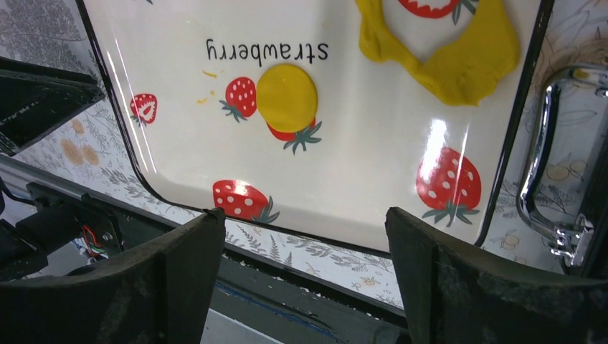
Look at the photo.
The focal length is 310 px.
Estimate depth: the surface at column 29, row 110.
24.9 centimeters
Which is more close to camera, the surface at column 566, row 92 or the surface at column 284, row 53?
the surface at column 566, row 92
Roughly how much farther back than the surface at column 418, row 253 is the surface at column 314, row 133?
14.7 centimeters
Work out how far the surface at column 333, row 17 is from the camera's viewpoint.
20.7 centimeters
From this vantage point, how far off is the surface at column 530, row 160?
19.4 centimeters
